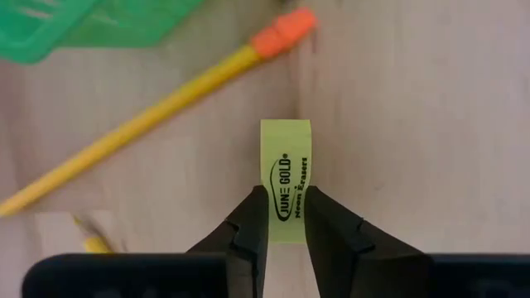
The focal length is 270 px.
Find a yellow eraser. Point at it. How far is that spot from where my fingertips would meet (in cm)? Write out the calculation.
Where the fingertips would meet: at (288, 197), depth ~ 10.9 cm
Yellow eraser: at (286, 133), depth ~ 9.8 cm
Ahead = object depth - fingertip depth = 9.8 - 10.9 = -1.1 cm
Right of the fingertips ~ -0.2 cm
Down from the fingertips ~ -2.5 cm
Distance = sqrt(ahead**2 + right**2 + down**2) = sqrt((-1.1)**2 + (-0.2)**2 + (-2.5)**2) = 2.7 cm
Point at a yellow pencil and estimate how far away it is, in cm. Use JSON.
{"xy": [278, 36], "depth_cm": 10.4}
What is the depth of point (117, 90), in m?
0.120
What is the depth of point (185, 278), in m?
0.036
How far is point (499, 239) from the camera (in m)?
0.109
